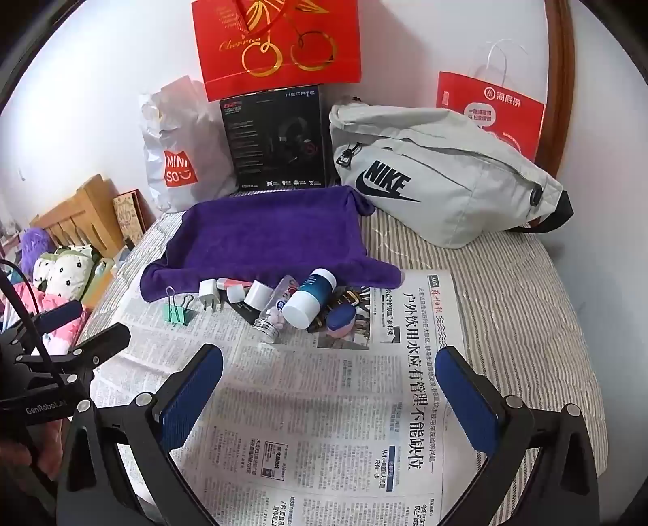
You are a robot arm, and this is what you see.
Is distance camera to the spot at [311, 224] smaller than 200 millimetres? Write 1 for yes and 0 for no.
0
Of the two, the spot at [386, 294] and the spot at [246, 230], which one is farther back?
I'd go with the spot at [246, 230].
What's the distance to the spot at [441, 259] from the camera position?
The camera is 358 millimetres from the spot at [441, 259].
